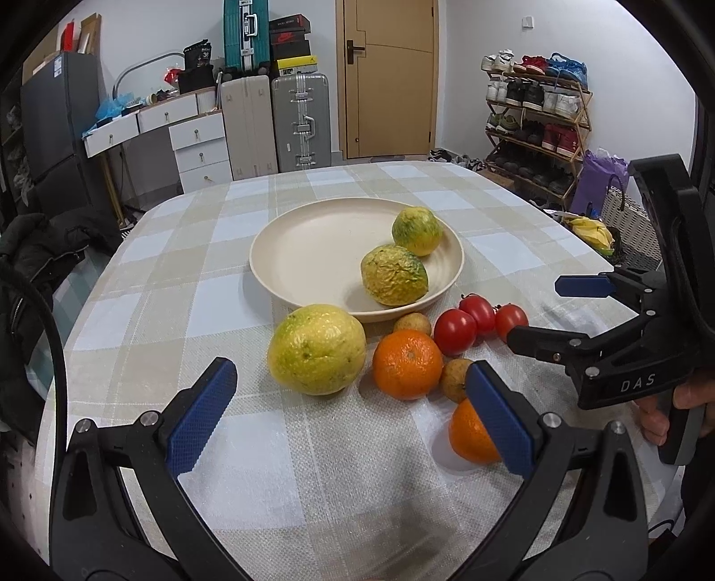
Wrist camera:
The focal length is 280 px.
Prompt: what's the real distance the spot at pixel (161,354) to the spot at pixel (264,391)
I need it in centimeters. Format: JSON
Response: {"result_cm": 9.5}

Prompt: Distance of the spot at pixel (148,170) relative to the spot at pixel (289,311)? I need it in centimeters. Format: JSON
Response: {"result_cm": 216.6}

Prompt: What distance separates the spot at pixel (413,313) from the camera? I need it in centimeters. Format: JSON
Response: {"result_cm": 17.8}

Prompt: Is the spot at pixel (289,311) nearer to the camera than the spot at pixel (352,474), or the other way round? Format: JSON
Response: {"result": "spot at pixel (352,474)"}

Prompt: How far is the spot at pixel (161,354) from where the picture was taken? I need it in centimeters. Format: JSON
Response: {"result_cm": 17.0}

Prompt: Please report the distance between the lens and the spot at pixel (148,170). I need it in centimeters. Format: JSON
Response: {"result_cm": 153.3}

